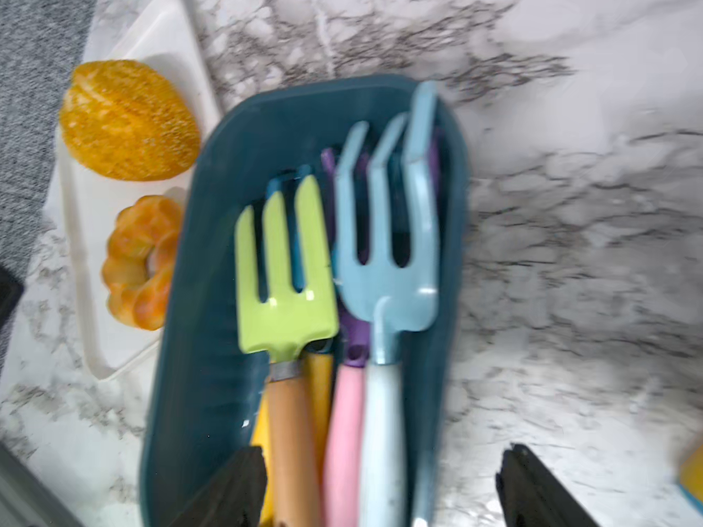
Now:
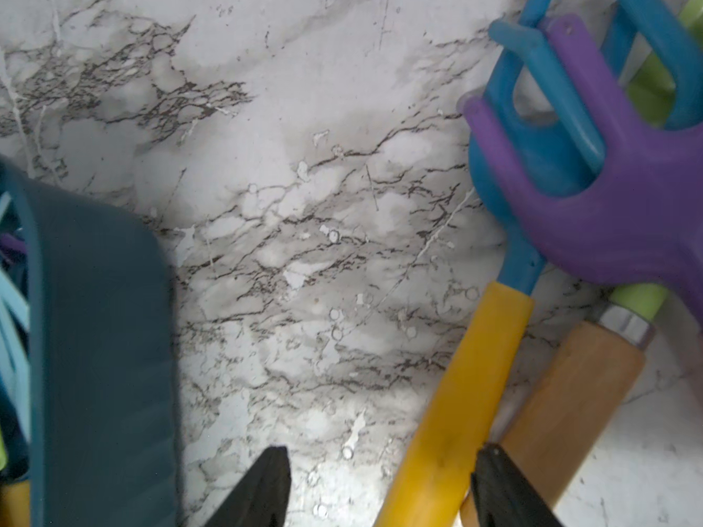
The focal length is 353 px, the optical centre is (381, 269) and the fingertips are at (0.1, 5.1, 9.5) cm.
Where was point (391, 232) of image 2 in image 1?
out of view
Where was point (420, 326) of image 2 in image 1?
out of view
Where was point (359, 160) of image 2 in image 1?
[693, 139]
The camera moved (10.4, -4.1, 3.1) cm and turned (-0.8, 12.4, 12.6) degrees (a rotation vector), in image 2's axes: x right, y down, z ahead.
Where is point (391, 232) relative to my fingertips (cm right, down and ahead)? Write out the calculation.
Same point in image 1: out of view, so can't triangulate
Depth by eye ≈ 15.6 cm
Right of the camera = (x − centre x) × depth / focal length = (391 − 381) × 15.6 / 353 = 0.4 cm
Down from the camera = (y − centre y) × depth / focal length = (232 − 269) × 15.6 / 353 = -1.6 cm
From the fingertips = (right, down, depth) − fingertips = (0.4, -1.6, 15.6) − (0.1, 5.1, 9.5) = (0.3, -6.7, 6.1) cm
If I closed now, would that point be between the fingertips? no
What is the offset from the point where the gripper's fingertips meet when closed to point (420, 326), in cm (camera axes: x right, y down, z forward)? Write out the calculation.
Same point in image 1: out of view, so can't triangulate
Depth by eye ≈ 15.0 cm
Right of the camera = (x − centre x) × depth / focal length = (420 − 381) × 15.0 / 353 = 1.7 cm
Down from the camera = (y − centre y) × depth / focal length = (326 − 269) × 15.0 / 353 = 2.4 cm
From the fingertips = (right, down, depth) − fingertips = (1.7, 2.4, 15.0) − (0.1, 5.1, 9.5) = (1.6, -2.7, 5.5) cm
If I closed now, would that point be between the fingertips? no
